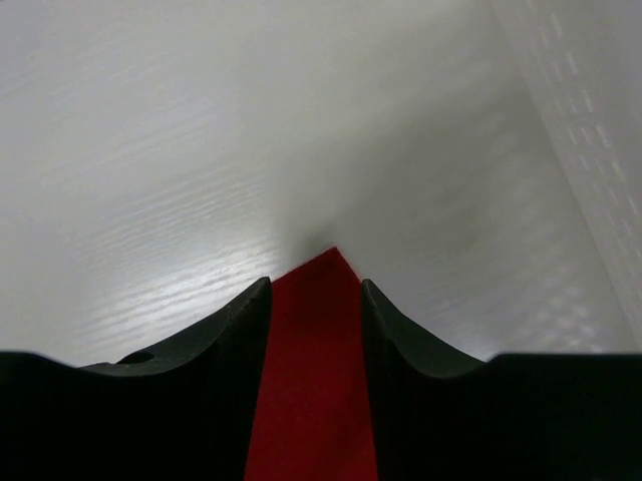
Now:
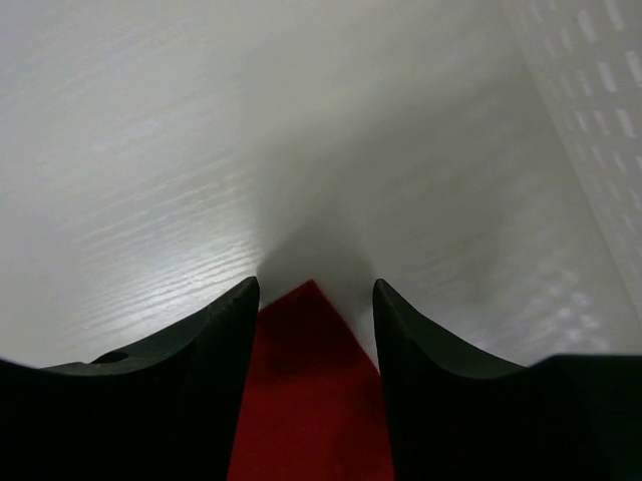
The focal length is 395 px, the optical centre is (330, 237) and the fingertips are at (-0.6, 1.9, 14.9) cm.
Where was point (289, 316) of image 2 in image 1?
[313, 278]
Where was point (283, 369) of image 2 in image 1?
[306, 324]
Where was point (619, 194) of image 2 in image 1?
[602, 195]
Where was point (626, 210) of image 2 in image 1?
[607, 208]
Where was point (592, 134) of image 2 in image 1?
[580, 146]
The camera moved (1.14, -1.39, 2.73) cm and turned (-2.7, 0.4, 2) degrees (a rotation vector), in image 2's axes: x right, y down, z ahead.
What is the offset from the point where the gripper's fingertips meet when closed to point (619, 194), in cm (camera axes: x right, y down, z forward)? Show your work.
Match in image 1: (602, 195)
Lens distortion: small
Corrected for the turn = (602, 195) rotated by (2.7, -0.4, -2) degrees = (598, 167)
Disparity in y = 167 - 194 = -27 px
Pixels from centre = 167 - 237 = -70 px
Depth = (focal length · move down - pixels from centre · move ahead) / disparity = (395 · (-1.39) - (-70) · 2.73) / (-27) = (-549.05 - (-191.1)) / (-27) = -357.95 / (-27) = 13.3 cm
Right of the camera ≈ 9.9 cm
Down from the camera ≈ -1.5 cm
From the fingertips = (right, down, depth) - fingertips = (9.9, -1.5, 13.3) - (-0.6, 1.9, 14.9) = (10.5, -3.4, -1.6) cm
Between the fingers? no
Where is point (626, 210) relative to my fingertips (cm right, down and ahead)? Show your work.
Match in image 1: (607, 208)
Lens distortion: small
Corrected for the turn = (607, 208) rotated by (2.7, -0.4, -2) degrees = (603, 180)
Disparity in y = 180 - 210 = -30 px
Pixels from centre = 180 - 237 = -57 px
Depth = (focal length · move down - pixels from centre · move ahead) / disparity = (395 · (-1.39) - (-57) · 2.73) / (-30) = (-549.05 - (-155.61)) / (-30) = -393.44 / (-30) = 13.1 cm
Right of the camera ≈ 10.0 cm
Down from the camera ≈ -0.9 cm
From the fingertips = (right, down, depth) - fingertips = (10.0, -0.9, 13.1) - (-0.6, 1.9, 14.9) = (10.6, -2.8, -1.8) cm
Between the fingers? no
